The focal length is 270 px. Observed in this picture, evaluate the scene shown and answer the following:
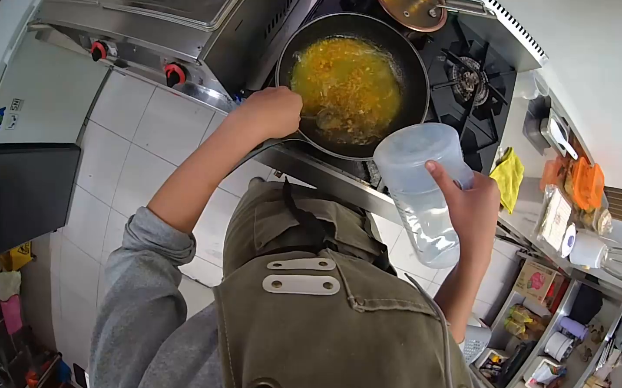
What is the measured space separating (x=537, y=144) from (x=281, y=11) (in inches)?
39.21

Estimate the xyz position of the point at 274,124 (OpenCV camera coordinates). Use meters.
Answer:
(-0.043, -0.082, 0.305)

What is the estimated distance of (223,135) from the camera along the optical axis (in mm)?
293

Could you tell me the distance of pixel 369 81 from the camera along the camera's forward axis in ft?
1.648

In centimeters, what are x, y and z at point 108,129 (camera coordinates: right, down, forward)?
(-102.1, -33.1, 102.1)

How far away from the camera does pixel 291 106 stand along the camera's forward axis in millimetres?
321

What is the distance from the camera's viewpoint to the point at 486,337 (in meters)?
1.210

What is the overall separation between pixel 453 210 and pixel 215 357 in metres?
0.281

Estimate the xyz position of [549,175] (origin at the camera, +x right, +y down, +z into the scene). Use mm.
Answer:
(1094, -96, 855)

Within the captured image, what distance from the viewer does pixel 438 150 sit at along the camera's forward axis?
304 millimetres

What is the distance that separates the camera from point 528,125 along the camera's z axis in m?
0.724

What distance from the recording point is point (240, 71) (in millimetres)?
499

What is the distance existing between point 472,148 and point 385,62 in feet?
1.074

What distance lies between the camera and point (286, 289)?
0.207m

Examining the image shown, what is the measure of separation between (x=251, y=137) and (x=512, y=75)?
796 millimetres

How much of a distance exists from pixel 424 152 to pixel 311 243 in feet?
0.663

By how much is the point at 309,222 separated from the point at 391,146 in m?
0.166

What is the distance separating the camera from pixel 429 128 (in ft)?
1.137
